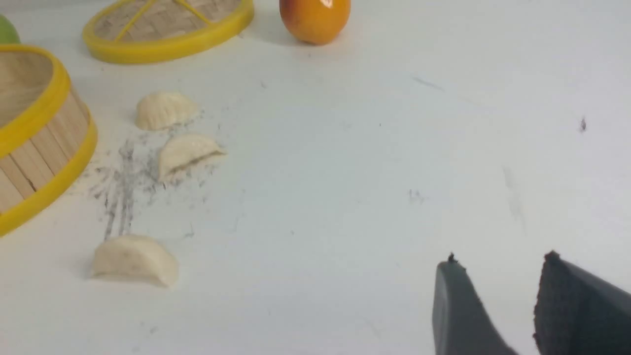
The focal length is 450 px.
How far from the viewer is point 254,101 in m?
0.43

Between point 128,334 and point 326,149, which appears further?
point 326,149

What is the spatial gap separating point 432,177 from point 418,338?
126 mm

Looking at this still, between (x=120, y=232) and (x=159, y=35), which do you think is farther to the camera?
(x=159, y=35)

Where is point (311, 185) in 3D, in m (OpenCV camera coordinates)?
(-0.003, 0.002, 0.335)

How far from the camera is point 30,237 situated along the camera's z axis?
1.078ft

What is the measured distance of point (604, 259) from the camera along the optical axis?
0.26 meters

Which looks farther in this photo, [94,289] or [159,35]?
[159,35]

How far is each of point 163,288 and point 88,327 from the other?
1.85 inches

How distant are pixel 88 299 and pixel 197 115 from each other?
0.20m

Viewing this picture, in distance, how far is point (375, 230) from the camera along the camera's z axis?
296 millimetres

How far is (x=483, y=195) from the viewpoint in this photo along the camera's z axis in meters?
0.31

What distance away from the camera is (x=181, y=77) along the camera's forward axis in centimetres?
47.8

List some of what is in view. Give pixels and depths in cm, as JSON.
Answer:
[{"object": "steamer", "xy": [50, 133], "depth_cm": 33.1}]

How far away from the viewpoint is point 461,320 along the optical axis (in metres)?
0.09

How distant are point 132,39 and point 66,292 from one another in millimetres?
332

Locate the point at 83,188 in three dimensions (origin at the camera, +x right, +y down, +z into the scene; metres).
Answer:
(-0.187, 0.004, 0.363)

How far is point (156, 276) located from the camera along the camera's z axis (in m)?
0.29
